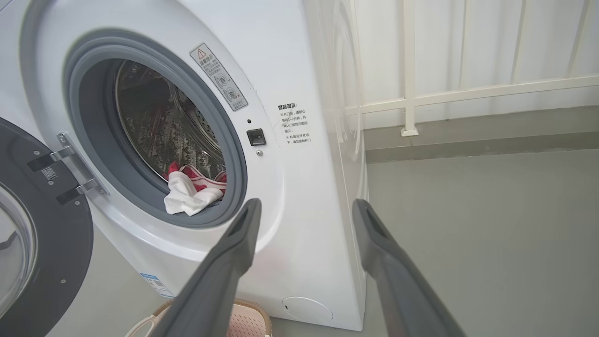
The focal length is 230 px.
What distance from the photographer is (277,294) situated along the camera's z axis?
43.9 cm

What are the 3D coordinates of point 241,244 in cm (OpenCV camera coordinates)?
(-1.9, 2.6, 7.6)

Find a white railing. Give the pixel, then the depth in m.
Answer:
[409, 70], 0.863 m

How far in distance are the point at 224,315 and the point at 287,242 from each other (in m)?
0.298

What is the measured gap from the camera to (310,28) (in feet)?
0.688

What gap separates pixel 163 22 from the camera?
0.809 feet

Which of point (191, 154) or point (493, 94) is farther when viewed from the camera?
point (493, 94)

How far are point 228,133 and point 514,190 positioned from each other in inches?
34.18

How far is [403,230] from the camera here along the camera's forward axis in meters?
0.676

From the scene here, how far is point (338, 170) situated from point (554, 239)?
64.9 centimetres

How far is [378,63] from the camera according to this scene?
0.899 meters

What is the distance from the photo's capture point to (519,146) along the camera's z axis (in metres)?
0.815

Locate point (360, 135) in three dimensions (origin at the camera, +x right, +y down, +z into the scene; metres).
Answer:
(0.145, -0.079, 0.552)

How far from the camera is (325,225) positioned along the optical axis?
0.313 metres

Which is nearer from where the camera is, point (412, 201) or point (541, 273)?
point (541, 273)

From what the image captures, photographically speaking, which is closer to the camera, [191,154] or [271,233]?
[271,233]

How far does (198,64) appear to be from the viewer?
10.38 inches

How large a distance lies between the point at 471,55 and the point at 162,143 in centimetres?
108.3
